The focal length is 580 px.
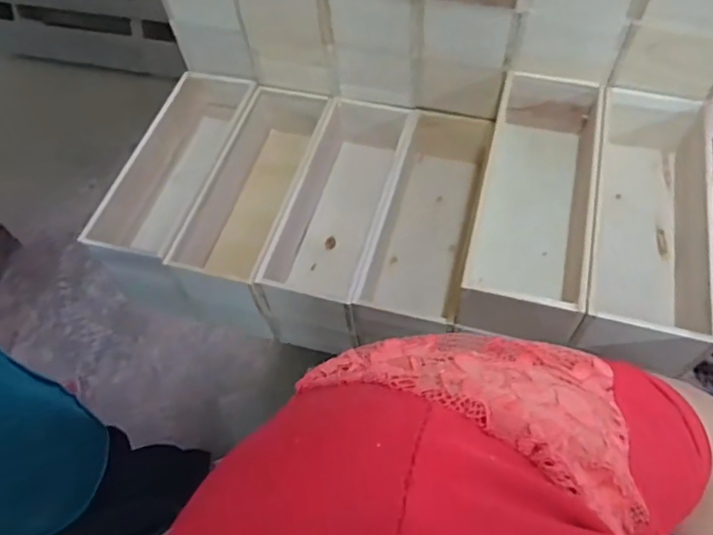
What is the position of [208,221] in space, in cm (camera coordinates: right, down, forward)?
(-21.2, -6.7, 83.6)

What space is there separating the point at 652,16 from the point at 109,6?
6.406 ft

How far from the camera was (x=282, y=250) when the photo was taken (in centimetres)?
78.5

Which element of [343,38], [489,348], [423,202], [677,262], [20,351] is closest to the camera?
[489,348]

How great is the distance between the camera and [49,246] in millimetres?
1518

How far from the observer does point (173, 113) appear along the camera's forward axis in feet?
3.02

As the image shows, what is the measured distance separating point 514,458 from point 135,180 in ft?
2.69

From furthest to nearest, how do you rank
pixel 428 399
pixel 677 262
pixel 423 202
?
1. pixel 423 202
2. pixel 677 262
3. pixel 428 399

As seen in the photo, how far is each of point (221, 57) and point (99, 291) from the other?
33.76 inches

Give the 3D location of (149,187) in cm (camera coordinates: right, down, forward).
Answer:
(-31.4, -12.1, 88.2)

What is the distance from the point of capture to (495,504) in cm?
13.6

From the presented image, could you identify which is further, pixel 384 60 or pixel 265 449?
pixel 384 60

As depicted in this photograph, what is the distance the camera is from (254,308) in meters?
0.79

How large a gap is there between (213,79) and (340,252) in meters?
0.33

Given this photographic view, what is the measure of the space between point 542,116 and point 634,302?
0.29 m

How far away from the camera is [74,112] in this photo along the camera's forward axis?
177.9cm

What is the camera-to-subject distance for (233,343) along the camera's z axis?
1366mm

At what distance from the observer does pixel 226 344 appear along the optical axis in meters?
1.37

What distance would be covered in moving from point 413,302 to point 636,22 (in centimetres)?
42.9

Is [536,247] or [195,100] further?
[195,100]

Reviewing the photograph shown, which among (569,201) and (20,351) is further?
(20,351)

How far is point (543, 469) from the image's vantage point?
154mm

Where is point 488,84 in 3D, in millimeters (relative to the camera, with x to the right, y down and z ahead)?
(181, -250, 783)
